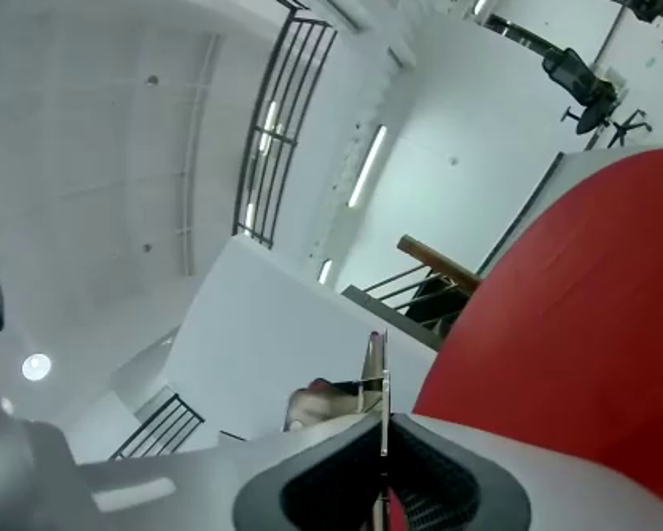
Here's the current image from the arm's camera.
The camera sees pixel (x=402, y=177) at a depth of 3512 mm.
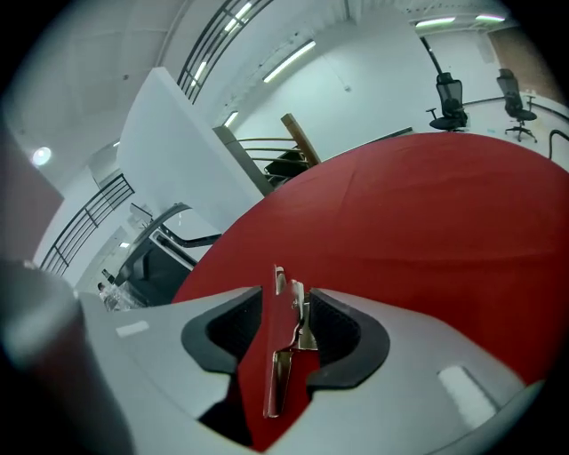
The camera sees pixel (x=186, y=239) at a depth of 735 mm.
